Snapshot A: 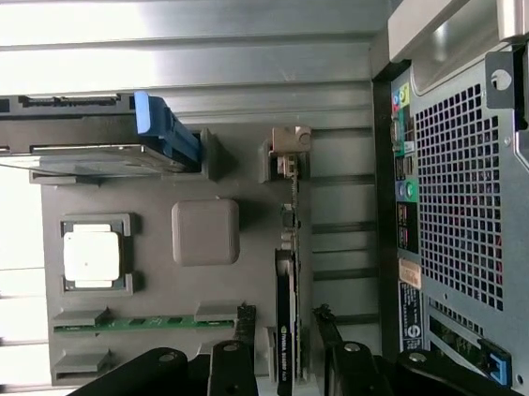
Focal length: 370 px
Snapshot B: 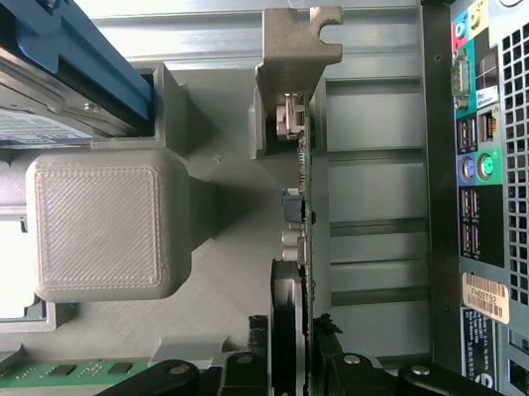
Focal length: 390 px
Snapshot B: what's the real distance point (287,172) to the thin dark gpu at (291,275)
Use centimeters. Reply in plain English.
Straight-line distance, point (287,172) to the thin dark gpu at (291,275): 8.3 cm.
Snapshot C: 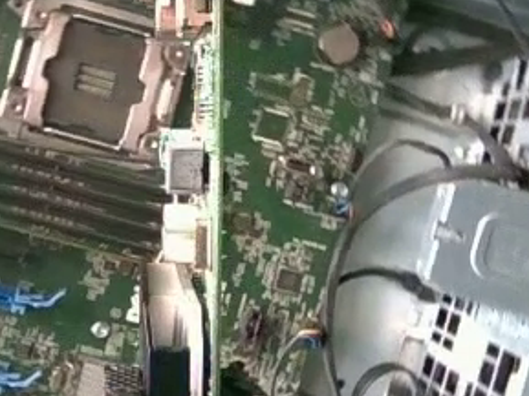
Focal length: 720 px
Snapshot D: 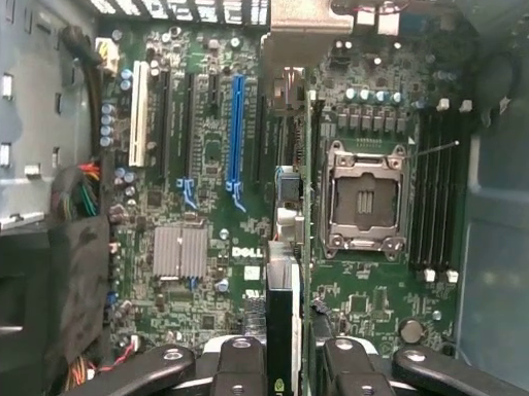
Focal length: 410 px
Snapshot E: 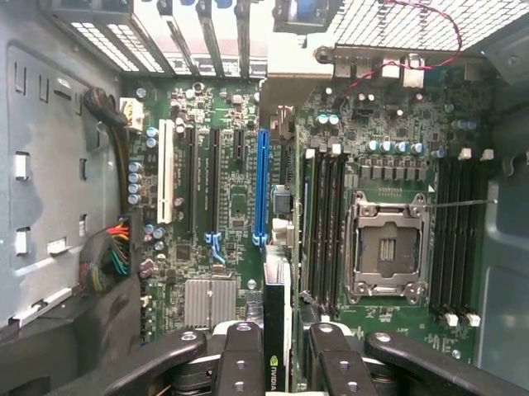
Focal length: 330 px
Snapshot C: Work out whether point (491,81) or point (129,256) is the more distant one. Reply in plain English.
Between point (491,81) and point (129,256), the greater distance from the camera belongs to point (491,81).
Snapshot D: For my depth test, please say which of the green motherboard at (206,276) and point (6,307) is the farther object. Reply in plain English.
Measured from the camera, the farther of the green motherboard at (206,276) and point (6,307) is the green motherboard at (206,276).
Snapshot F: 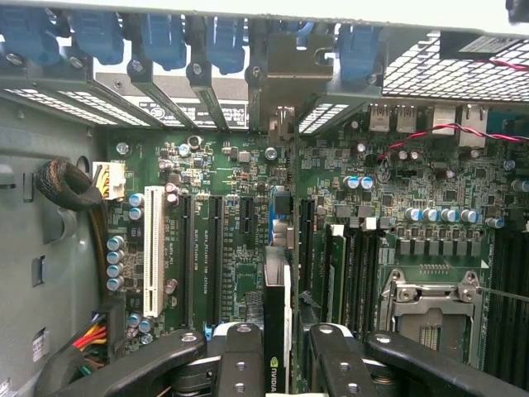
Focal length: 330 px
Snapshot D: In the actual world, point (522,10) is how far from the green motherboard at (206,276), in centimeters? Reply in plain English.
The real-world distance between point (522,10) and the green motherboard at (206,276) is approximately 30.6 cm.
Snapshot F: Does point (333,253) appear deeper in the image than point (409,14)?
yes
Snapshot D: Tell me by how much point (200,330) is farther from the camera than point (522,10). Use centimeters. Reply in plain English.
The range offset of point (200,330) beyond point (522,10) is 10.2 cm.
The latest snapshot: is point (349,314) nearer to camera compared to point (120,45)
no
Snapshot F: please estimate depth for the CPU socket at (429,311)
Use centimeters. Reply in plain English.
The camera's distance to the CPU socket at (429,311) comes out to 23.2 cm.
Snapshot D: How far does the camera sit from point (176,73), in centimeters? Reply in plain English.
Seen from the camera, point (176,73) lies at a depth of 34.3 cm.
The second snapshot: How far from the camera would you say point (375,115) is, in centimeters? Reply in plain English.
Point (375,115) sits 22.1 cm from the camera.
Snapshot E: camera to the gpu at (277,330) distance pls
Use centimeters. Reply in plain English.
The range from the camera to the gpu at (277,330) is 12.4 cm.
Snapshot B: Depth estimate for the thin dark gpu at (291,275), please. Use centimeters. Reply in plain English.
The z-distance from the camera to the thin dark gpu at (291,275) is 14.2 cm.
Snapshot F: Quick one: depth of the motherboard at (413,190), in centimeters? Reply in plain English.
From the lens, the motherboard at (413,190) is about 22.8 cm away.
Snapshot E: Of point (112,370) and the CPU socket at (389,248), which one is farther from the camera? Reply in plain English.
When the CPU socket at (389,248) and point (112,370) are compared by camera distance, the farther is the CPU socket at (389,248).
